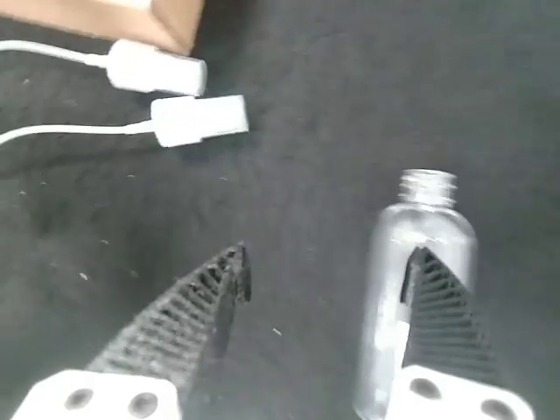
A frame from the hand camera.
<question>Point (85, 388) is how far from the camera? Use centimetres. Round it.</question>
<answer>8 cm.</answer>
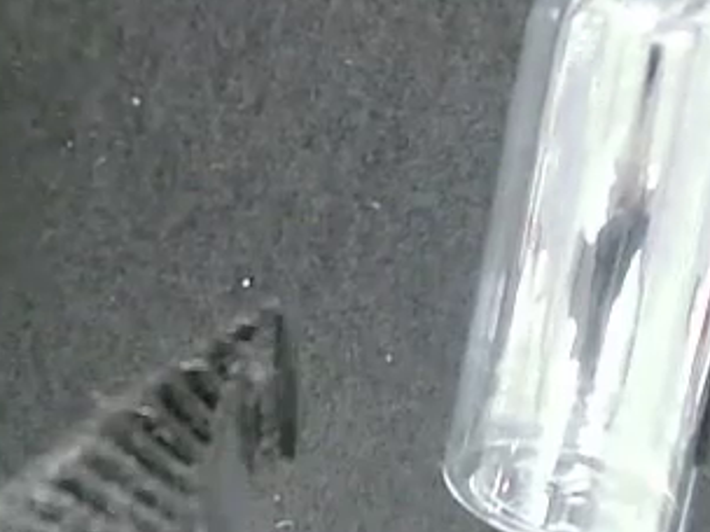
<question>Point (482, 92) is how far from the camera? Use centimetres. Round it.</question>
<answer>19 cm.</answer>
